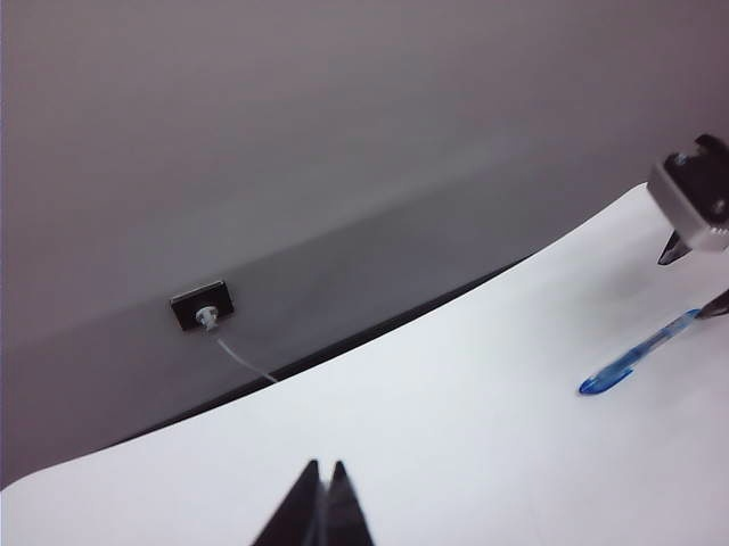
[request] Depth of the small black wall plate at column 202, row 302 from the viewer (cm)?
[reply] Roughly 81.7 cm from the viewpoint.
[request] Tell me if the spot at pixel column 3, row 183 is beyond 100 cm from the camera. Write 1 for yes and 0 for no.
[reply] 0
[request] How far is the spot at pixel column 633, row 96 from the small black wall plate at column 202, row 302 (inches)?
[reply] Best guess: 34.1 in.
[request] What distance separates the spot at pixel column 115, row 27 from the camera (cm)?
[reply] I'd estimate 48.4 cm.
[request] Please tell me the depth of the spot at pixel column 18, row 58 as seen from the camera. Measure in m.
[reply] Roughly 0.462 m from the viewpoint.
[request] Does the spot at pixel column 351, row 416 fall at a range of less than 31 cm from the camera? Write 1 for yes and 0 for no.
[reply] 0
